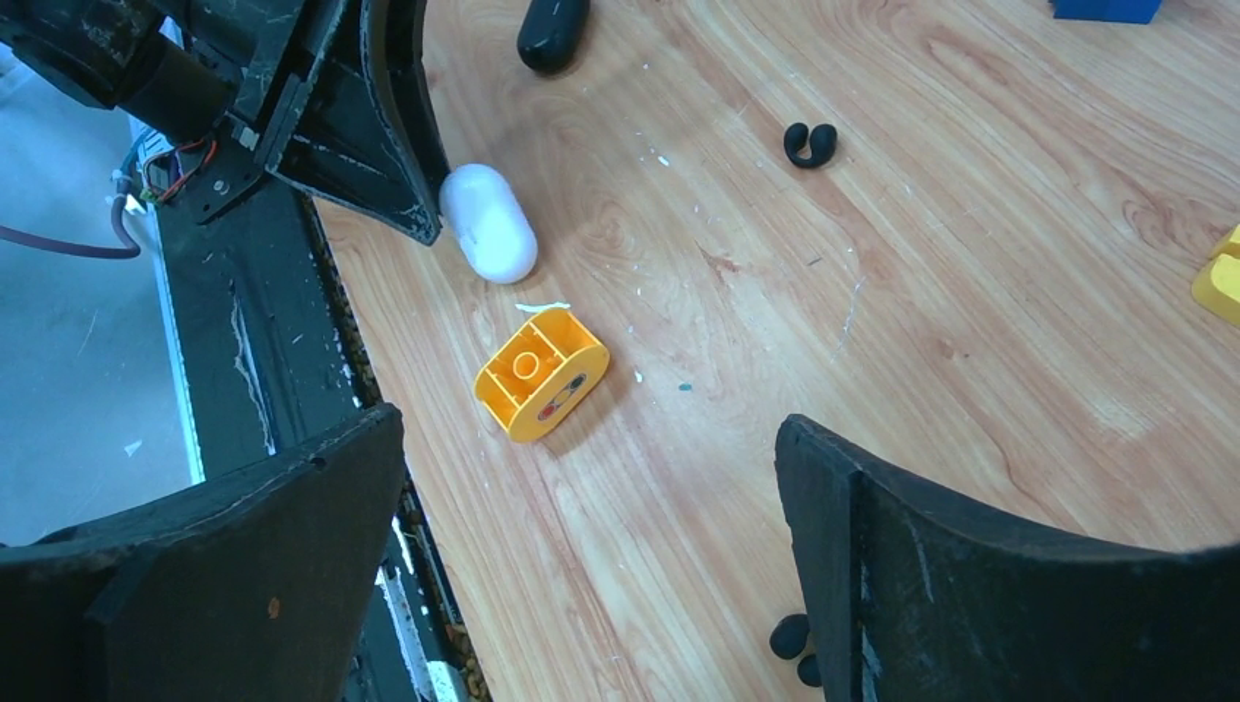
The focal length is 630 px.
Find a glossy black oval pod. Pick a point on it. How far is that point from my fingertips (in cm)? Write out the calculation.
Where the fingertips would meet: pixel (588, 423), depth ≈ 14.9 cm
Glossy black oval pod: pixel (553, 28), depth ≈ 38.2 cm
Ahead = object depth - fingertip depth = 38.2 - 14.9 = 23.3 cm
Right of the fingertips ≈ -3.1 cm
Down from the fingertips ≈ -21.3 cm
Total distance = sqrt(ahead^2 + right^2 + down^2) = sqrt(23.3^2 + (-3.1)^2 + (-21.3)^2) = 31.7 cm
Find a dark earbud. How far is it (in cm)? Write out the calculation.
Position in the image: (799, 135)
Edges: (784, 145), (835, 145)
Size in the image = 835 - 784 = 51 px
Physical size ≈ 2.5 cm
Depth = focal length * physical size / size in the image = 630 * 2.5 / 51 = 30.9 cm
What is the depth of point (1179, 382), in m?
0.241
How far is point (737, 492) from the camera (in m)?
0.284
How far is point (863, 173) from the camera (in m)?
0.311
